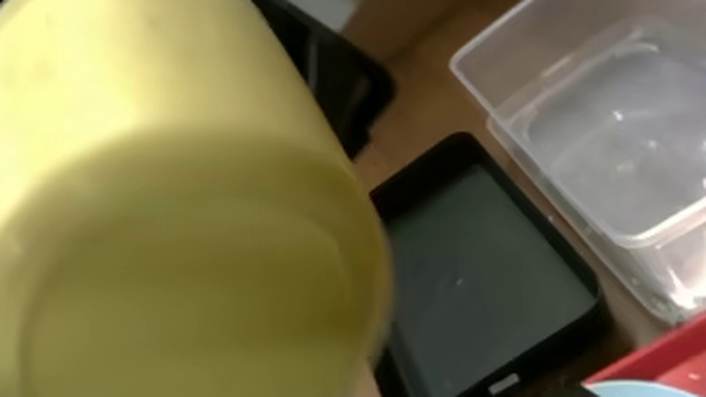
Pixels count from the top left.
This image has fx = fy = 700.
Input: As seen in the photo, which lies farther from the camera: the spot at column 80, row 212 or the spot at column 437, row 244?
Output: The spot at column 437, row 244.
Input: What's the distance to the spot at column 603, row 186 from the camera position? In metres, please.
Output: It's roughly 0.622 metres from the lens.
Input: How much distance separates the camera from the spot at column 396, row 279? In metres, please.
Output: It's about 0.698 metres away.
